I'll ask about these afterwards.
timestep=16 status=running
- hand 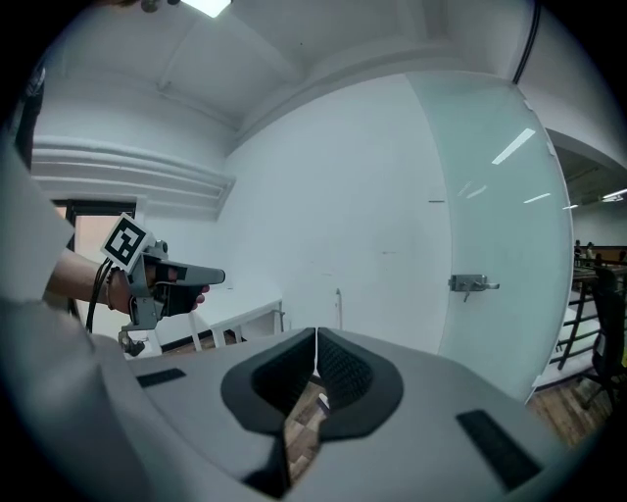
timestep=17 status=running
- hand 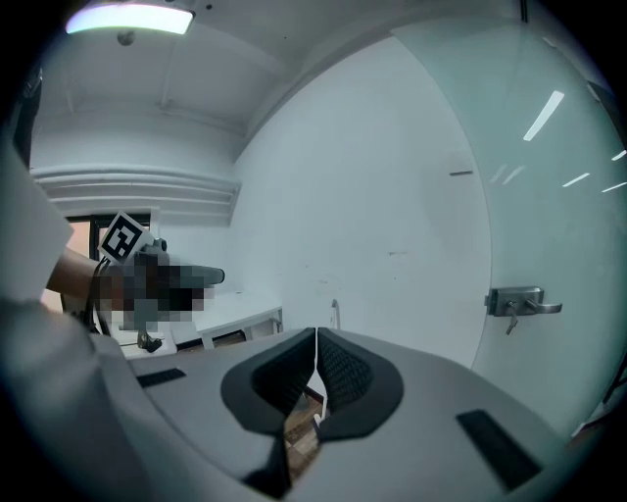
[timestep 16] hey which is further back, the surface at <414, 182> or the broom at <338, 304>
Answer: The broom at <338, 304>
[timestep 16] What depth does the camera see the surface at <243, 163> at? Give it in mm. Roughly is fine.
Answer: 1510 mm
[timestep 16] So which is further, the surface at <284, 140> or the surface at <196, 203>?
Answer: The surface at <196, 203>
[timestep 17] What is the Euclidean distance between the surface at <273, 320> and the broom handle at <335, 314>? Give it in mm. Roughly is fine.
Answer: 496 mm
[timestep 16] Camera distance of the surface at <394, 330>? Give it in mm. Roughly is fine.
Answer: 772 mm
